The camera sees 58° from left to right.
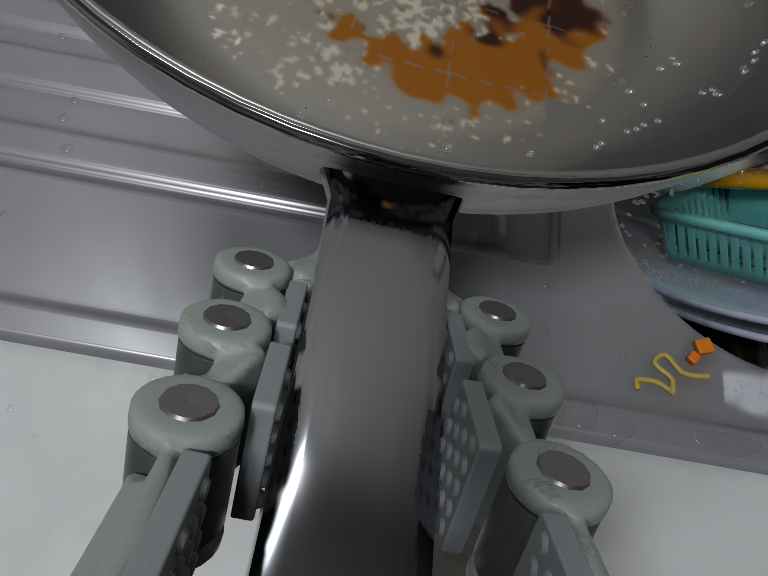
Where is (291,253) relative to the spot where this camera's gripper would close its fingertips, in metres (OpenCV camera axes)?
(-0.037, -0.022, 0.161)

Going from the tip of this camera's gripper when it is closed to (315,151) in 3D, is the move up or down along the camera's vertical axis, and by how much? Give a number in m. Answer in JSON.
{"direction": "up", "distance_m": 0.035}

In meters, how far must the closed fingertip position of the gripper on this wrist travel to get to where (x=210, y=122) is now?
0.056

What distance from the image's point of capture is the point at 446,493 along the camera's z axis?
0.365 ft

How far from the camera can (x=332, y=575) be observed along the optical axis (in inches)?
3.96

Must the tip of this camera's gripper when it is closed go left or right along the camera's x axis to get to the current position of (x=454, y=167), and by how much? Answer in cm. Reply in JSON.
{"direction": "right", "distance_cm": 1.9}

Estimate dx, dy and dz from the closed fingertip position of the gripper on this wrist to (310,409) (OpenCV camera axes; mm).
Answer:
(-8, 13, -36)

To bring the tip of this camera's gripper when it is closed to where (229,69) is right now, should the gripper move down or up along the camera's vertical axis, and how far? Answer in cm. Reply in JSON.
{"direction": "up", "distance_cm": 7.4}

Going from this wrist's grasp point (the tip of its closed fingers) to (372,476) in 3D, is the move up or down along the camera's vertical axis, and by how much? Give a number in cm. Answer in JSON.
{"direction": "down", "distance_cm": 2.3}

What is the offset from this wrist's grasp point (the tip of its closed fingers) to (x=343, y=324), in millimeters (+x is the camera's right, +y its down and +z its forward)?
(-3, 0, -26)

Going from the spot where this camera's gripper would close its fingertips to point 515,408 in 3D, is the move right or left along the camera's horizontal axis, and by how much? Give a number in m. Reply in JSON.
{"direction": "right", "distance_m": 0.026}

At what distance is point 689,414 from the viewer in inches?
11.68

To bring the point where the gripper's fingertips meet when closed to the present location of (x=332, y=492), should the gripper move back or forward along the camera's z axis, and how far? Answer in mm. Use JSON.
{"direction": "back", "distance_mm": 42}

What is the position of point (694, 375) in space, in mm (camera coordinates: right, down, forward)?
(136, 38, 302)

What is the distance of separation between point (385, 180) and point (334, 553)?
7.9cm

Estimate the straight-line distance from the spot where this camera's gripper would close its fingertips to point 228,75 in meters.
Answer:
0.104

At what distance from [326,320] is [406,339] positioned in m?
0.015

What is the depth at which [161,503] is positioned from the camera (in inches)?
2.98

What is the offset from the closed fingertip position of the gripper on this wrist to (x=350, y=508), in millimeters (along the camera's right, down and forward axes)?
(-1, 27, -43)
